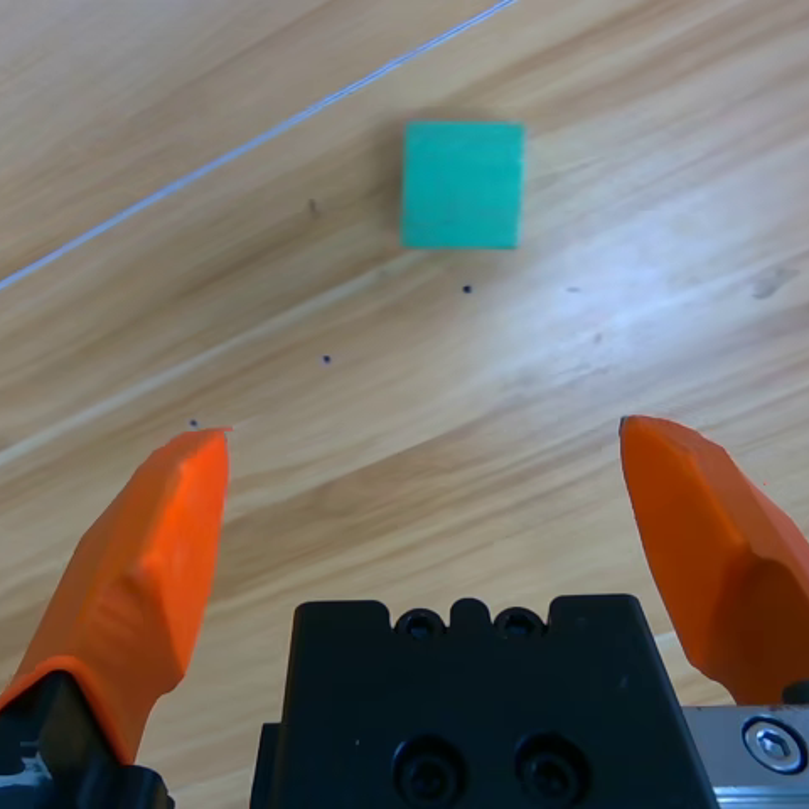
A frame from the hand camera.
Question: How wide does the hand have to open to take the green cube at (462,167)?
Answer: 39mm

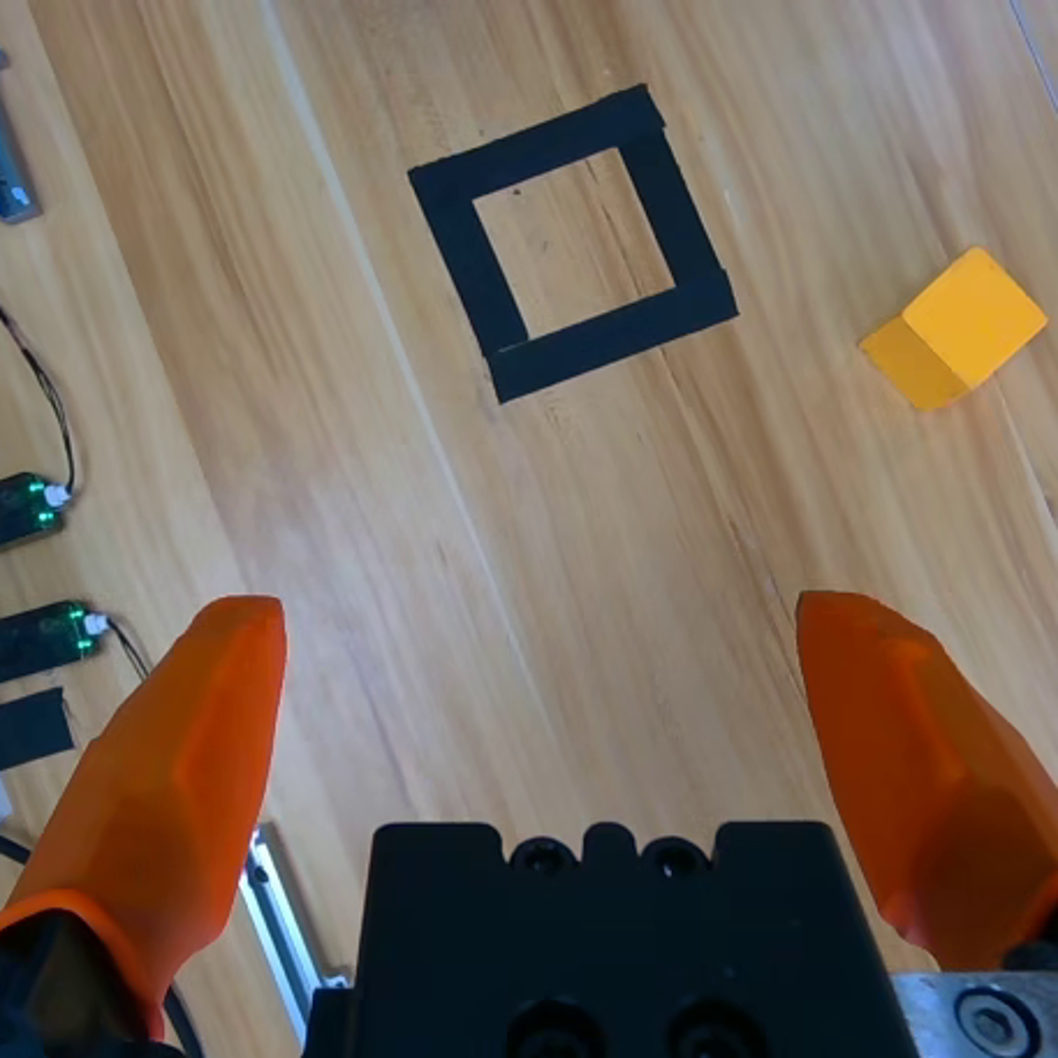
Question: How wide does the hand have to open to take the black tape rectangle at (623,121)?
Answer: 101mm

